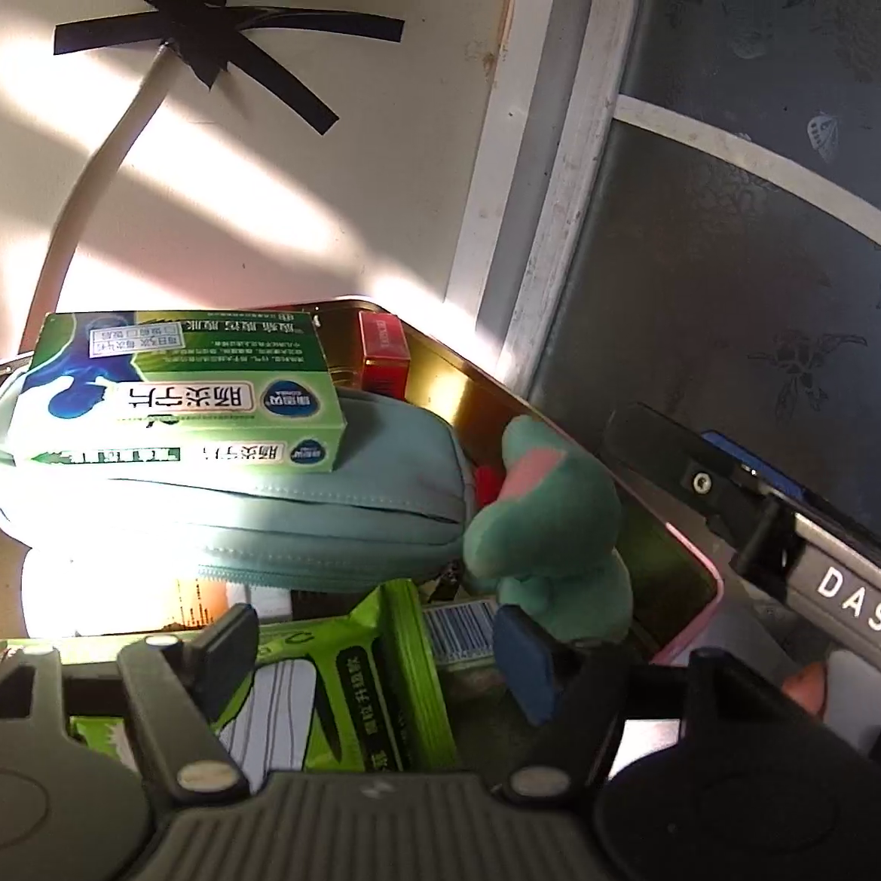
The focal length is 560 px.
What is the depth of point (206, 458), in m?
0.200
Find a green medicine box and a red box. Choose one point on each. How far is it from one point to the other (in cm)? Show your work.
Green medicine box: at (154, 386), depth: about 19.6 cm
Red box: at (385, 345), depth: about 28.0 cm
Offset in the image plane: about 9.4 cm
Depth offset = 28.0 - 19.6 = 8.4 cm
Total distance = sqrt(offset in the image plane^2 + depth offset^2) = sqrt(9.4^2 + 8.4^2) = 12.6 cm
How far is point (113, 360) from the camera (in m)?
0.202
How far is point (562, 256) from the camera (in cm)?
43.7
